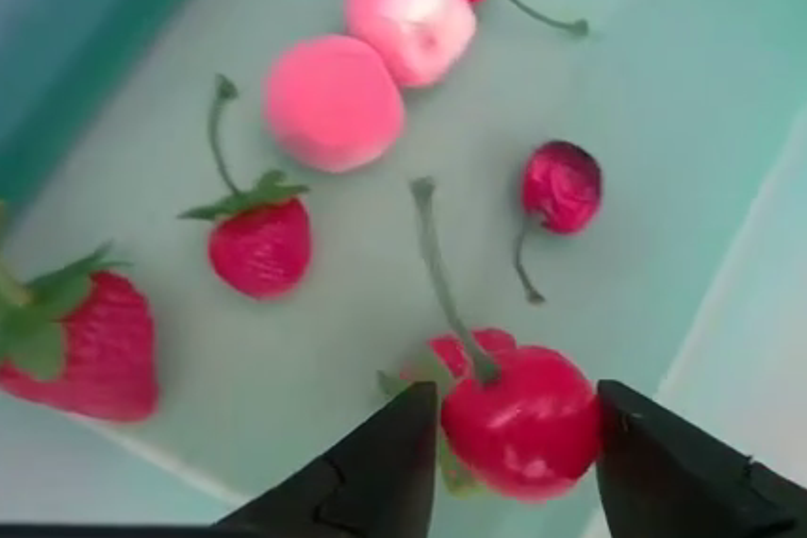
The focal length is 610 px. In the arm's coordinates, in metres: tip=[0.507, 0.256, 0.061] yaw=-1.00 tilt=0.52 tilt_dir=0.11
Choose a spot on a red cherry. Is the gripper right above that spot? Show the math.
Red cherry: at (523, 416)
Going straight down, the gripper lands at: (518, 410)
Offset right in the picture ≈ -0.003 m
Offset up in the picture ≈ 0.001 m
Picture right, in the arm's axes = (cos(yaw), sin(yaw)) = (cos(-1.00), sin(-1.00)) = (0.540, -0.841)
Picture up, in the arm's axes = (-sin(yaw), cos(yaw)) = (0.841, 0.540)
Move = offset right × picture right + offset up × picture up = -0.003 × (0.540, -0.841) + 0.001 × (0.841, 0.540) = (-0.001, 0.003) m
Target = tip + move = (0.507, 0.256) + (-0.001, 0.003) = (0.506, 0.259) m
Distance to move = √((-0.001)² + 0.003²) = 0.003 m
Lined up (within 0.02 m)? 0.003 < 0.02, so yes
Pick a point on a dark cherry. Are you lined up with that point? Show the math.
Dark cherry: at (560, 185)
Going straight down, the gripper lands at: (518, 410)
Offset right in the picture ≈ 0.028 m
Offset up in the picture ≈ 0.056 m
Picture right, in the arm's axes = (cos(yaw), sin(yaw)) = (cos(-1.00), sin(-1.00)) = (0.540, -0.841)
Picture up, in the arm's axes = (-sin(yaw), cos(yaw)) = (0.841, 0.540)
Move = offset right × picture right + offset up × picture up = 0.028 × (0.540, -0.841) + 0.056 × (0.841, 0.540) = (0.062, 0.007) m
Target = tip + move = (0.507, 0.256) + (0.062, 0.007) = (0.569, 0.263) m
Distance to move = √(0.062² + 0.007²) = 0.062 m
Lined up (within 0.02 m)? 0.062 ≥ 0.02, so no
